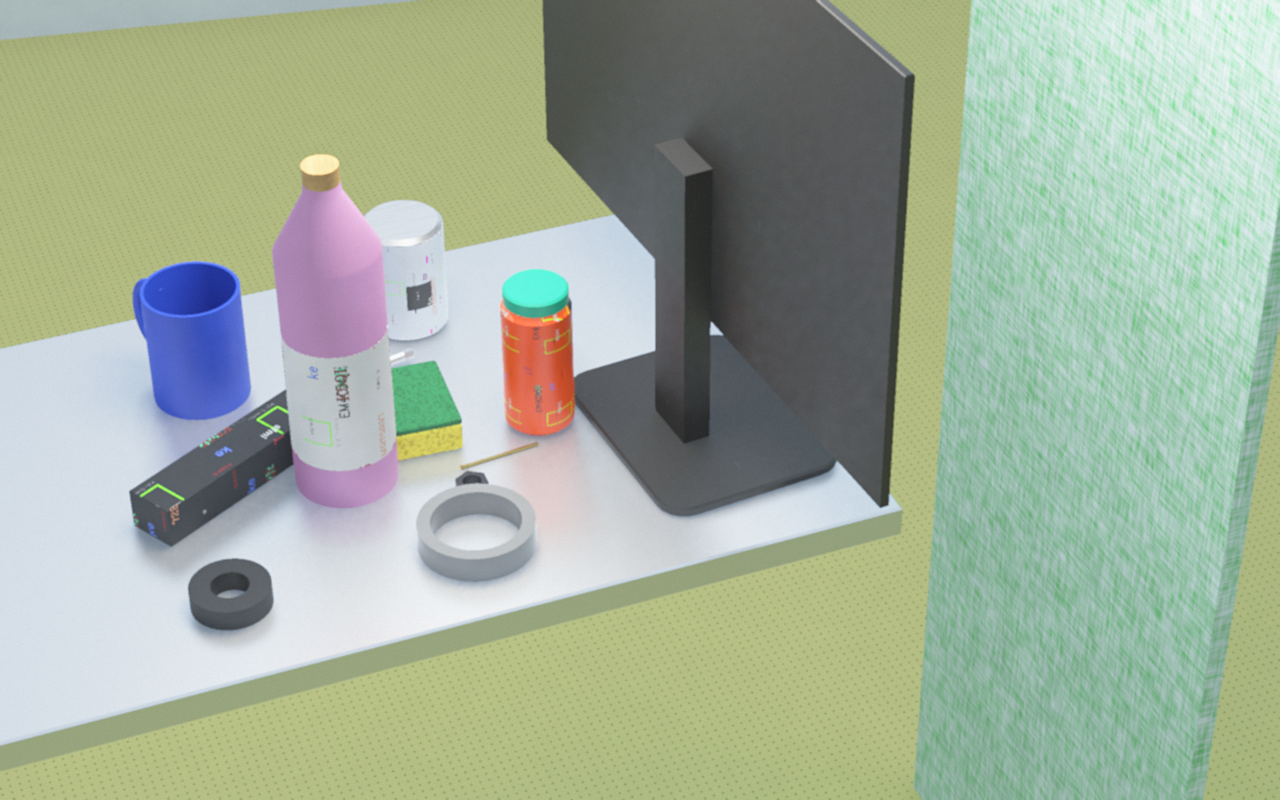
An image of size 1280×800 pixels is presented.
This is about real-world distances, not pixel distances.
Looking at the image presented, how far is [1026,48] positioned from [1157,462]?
414 mm

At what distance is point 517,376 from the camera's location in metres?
2.344

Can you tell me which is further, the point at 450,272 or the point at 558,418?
the point at 450,272

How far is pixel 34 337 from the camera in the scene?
13.531ft

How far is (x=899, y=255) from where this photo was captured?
1.959m

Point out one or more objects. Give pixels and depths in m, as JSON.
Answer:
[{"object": "box", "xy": [215, 474], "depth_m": 2.280}, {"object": "can", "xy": [412, 268], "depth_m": 2.450}]

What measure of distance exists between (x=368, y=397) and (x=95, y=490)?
264 millimetres

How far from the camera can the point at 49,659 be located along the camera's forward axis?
2.153 metres

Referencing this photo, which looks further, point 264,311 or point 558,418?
point 264,311

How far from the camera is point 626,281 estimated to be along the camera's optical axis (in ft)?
8.450

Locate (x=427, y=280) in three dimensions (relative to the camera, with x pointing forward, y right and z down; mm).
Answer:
(2465, -191, -108)

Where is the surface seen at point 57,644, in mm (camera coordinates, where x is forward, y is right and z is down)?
(2167, -461, 194)

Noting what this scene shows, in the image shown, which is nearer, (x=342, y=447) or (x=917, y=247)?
(x=342, y=447)

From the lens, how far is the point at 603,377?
95.87 inches

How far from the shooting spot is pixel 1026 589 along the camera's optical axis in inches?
114.04

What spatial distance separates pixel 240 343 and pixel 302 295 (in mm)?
230

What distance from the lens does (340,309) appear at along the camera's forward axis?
2185mm

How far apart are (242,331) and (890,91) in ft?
2.417
